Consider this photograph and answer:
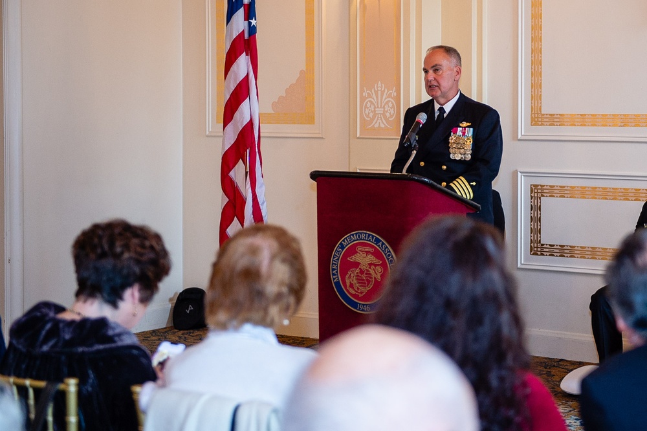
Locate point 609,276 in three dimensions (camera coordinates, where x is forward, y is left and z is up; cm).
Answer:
(332, -60, -13)

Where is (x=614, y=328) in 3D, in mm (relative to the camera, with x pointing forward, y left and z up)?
(7793, -1448, -561)

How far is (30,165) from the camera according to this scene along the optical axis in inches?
391

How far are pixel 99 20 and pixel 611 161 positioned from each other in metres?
3.71

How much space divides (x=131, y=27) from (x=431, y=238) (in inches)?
348

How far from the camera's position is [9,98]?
31.8 feet

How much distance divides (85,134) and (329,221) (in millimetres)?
3577

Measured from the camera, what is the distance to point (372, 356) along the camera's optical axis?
125 cm

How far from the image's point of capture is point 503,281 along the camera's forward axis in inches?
96.8

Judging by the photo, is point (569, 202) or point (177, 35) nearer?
point (569, 202)

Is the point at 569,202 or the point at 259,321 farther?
the point at 569,202

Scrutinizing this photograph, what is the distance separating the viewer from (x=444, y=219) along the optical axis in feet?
8.48

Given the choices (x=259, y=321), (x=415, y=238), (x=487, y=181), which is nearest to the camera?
(x=415, y=238)

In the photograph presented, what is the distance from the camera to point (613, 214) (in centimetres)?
902

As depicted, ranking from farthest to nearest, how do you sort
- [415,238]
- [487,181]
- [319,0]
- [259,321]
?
[319,0], [487,181], [259,321], [415,238]

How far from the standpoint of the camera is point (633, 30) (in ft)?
28.9

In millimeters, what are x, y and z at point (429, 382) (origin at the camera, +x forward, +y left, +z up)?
(1239, -84, -132)

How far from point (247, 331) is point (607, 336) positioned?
488 centimetres

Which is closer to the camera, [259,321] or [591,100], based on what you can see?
[259,321]

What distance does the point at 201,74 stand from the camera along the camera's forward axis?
11.7m

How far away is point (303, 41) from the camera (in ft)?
35.4

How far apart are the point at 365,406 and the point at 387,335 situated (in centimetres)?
10

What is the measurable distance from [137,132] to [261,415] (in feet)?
28.7
